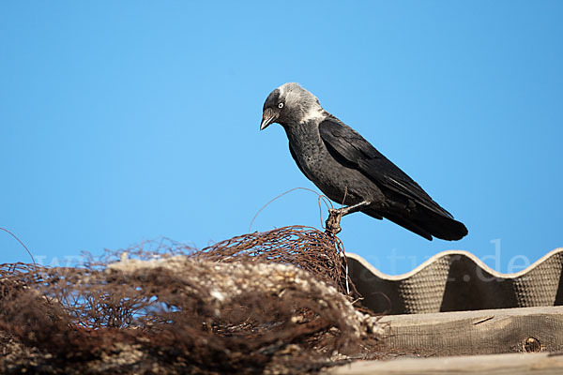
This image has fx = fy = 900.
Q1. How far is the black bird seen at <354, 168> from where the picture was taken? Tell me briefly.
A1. Looks like 111.7 cm.

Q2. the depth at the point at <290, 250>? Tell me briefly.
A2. That's 90.8 cm.

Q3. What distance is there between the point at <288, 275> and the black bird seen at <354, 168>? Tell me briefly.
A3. Somewhere around 40.2 cm.

